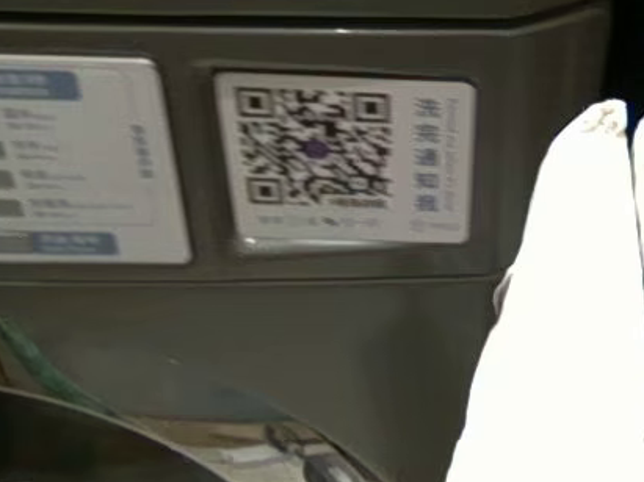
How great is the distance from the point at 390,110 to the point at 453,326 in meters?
0.131

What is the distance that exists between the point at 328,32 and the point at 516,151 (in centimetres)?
9.5

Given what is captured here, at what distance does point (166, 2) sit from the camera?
388 mm

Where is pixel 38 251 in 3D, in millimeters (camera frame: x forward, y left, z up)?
(473, 116, -4)

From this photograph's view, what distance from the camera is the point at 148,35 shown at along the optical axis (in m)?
0.399

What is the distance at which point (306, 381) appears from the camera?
1.736 feet

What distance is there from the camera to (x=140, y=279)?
19.03 inches

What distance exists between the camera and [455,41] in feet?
1.287

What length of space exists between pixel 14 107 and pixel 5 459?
0.266 m

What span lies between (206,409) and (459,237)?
6.88 inches

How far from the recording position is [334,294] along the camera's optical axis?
1.604ft

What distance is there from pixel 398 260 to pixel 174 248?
9.6 centimetres

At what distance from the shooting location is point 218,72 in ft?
1.342

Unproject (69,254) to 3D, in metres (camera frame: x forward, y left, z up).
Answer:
(0.473, 0.103, -0.005)

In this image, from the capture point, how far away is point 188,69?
0.408 metres

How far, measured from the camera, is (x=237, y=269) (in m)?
0.479

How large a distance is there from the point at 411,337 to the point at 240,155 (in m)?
0.130

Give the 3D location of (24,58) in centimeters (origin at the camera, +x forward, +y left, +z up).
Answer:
(40.8, 10.5, 6.7)
